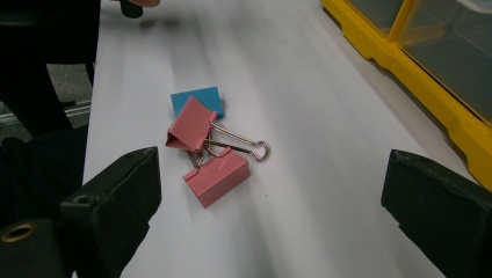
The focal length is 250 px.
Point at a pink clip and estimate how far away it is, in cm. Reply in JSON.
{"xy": [224, 172], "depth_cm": 17.6}
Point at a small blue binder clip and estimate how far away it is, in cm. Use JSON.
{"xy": [205, 95], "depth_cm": 22.1}
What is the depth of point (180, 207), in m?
0.18
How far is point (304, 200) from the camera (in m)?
0.18
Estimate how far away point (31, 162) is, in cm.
29.1
